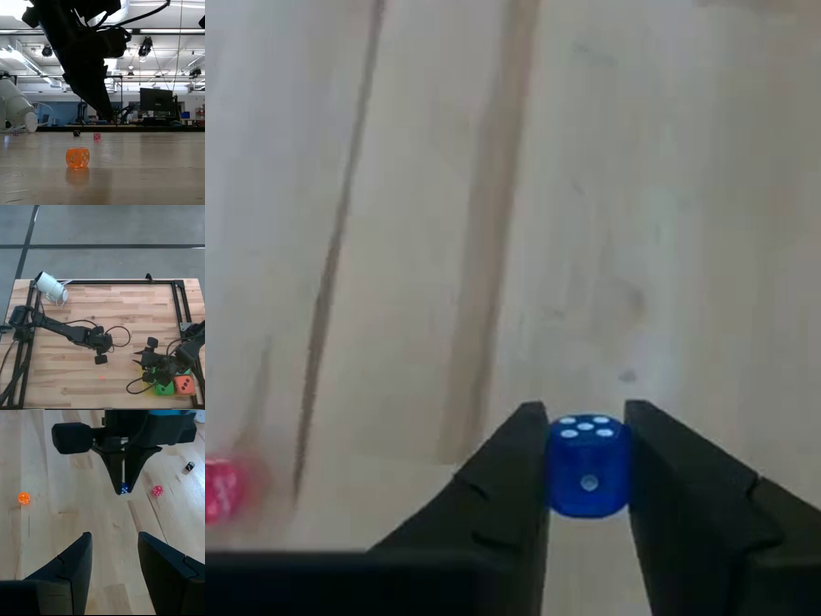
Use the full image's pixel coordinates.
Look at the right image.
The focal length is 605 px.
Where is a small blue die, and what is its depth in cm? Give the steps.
Location: (585, 466)
Edge pixels: (588, 518), (591, 414)
Apparent span = sqrt((591 - 588)**2 + (518 - 414)**2) = 104 px
True span ~ 1.7 cm
Distance = focal length * true span / apparent span = 605 * 1.7 / 104 = 9.9 cm
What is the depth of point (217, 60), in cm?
16.7
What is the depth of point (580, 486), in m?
0.099
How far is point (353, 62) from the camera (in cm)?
16.7
